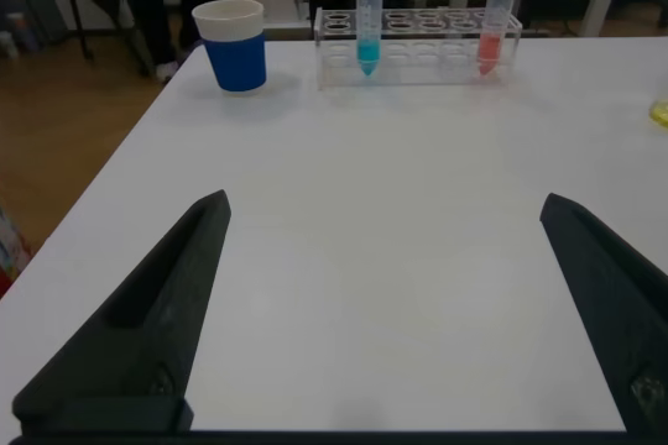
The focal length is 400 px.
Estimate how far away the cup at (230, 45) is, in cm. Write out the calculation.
True size ~ 6.3 cm
Edges: (206, 47), (264, 44)
Apparent size = sqrt((264 - 206)**2 + (47 - 44)**2) = 58 px
Distance = focal length * true size / apparent size = 400 * 6.3 / 58 = 43.4 cm
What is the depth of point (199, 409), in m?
0.220
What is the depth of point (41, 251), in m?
0.303
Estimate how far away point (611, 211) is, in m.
0.331
